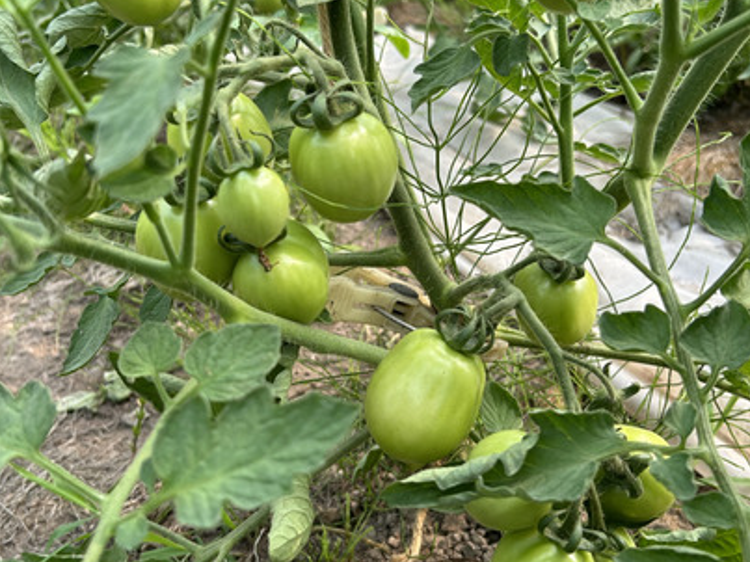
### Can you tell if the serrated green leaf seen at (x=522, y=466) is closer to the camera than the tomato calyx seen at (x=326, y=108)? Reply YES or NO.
YES

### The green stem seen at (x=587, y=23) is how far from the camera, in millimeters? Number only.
602

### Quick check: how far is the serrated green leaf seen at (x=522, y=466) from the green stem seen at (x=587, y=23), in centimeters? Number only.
21.9

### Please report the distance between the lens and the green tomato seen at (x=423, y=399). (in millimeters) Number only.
618

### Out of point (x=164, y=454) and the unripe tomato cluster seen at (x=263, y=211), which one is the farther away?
unripe tomato cluster seen at (x=263, y=211)

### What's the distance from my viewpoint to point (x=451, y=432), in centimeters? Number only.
62.4

